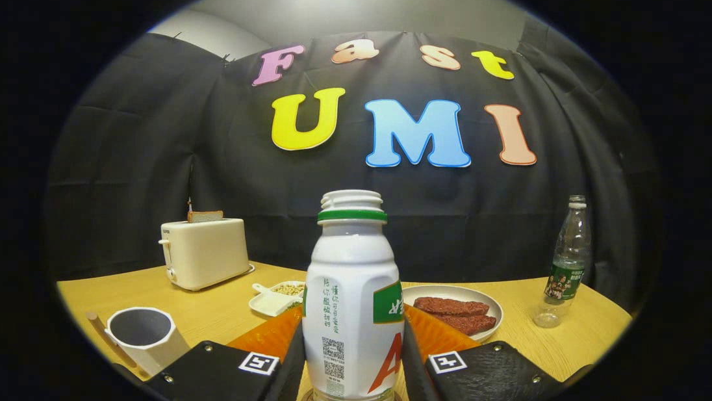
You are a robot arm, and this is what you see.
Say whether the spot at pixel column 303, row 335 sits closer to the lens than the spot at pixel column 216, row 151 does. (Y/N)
Y
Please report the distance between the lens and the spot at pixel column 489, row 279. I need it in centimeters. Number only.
54.7
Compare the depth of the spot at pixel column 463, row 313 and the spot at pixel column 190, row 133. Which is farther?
spot at pixel column 190, row 133
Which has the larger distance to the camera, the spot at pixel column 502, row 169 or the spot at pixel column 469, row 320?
spot at pixel column 502, row 169
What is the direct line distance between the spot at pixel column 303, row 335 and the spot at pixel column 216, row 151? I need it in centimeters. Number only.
109.8
